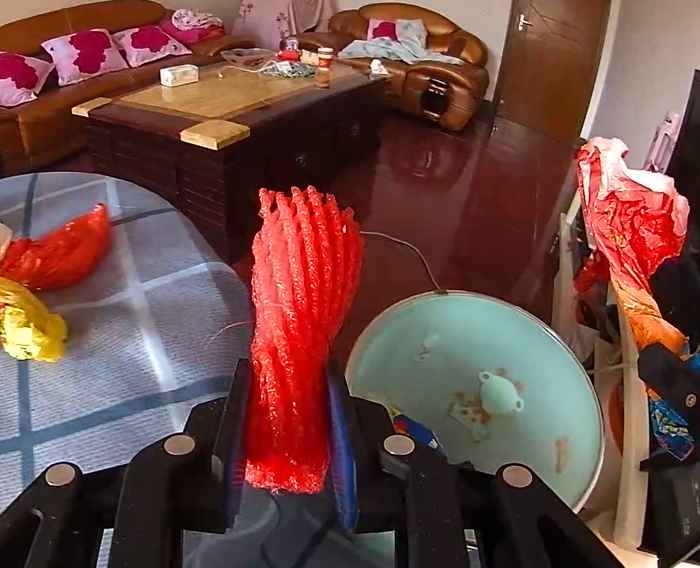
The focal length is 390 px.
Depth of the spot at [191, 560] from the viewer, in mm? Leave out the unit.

163

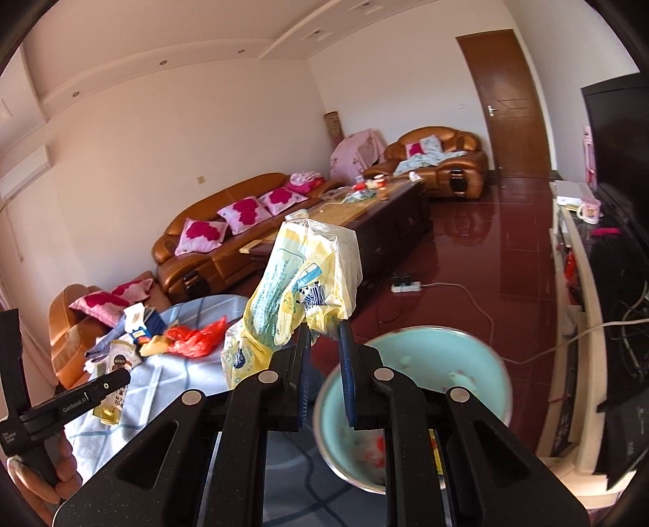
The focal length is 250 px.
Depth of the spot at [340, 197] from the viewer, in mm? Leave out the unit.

1878

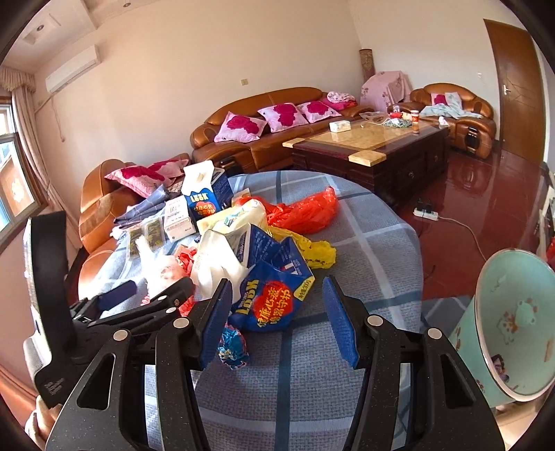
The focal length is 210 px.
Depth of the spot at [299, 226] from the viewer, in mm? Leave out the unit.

286

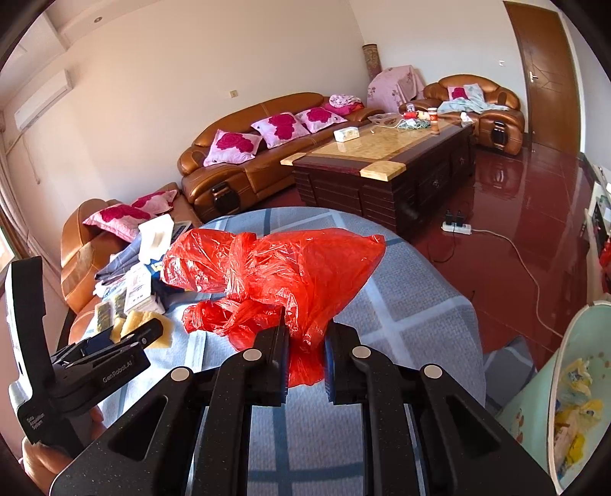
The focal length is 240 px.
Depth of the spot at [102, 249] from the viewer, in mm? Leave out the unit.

1021

